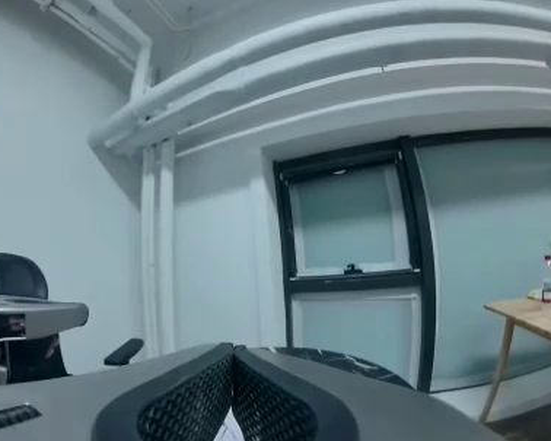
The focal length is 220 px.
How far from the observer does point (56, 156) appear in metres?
0.929

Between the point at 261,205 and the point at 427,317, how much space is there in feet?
3.992

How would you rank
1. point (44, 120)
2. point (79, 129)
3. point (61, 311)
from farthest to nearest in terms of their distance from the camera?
point (79, 129)
point (44, 120)
point (61, 311)

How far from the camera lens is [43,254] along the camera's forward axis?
79.8 cm

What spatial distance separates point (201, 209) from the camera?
141.9 cm

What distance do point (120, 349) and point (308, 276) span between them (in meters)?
1.167

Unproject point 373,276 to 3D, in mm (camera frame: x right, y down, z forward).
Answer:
(620, 341, 1327)

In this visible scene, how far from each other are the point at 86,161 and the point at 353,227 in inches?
73.60

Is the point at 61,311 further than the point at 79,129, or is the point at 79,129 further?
the point at 79,129

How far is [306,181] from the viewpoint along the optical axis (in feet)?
5.158

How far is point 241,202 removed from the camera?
4.397 ft

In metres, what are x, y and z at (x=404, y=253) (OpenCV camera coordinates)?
(0.836, 0.201, 1.350)

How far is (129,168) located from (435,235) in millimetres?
2242

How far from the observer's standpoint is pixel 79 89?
108.1 centimetres

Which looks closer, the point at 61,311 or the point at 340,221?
the point at 61,311

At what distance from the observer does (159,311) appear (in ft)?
3.847

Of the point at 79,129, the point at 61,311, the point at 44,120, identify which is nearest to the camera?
the point at 61,311

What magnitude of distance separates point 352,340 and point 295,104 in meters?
1.552

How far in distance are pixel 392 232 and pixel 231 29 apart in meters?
1.884

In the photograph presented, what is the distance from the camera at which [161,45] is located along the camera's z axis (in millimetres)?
1528

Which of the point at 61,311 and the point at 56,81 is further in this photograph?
the point at 56,81

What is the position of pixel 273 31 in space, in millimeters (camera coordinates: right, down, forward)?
(21, -823, 808)

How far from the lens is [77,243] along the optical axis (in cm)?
102.6
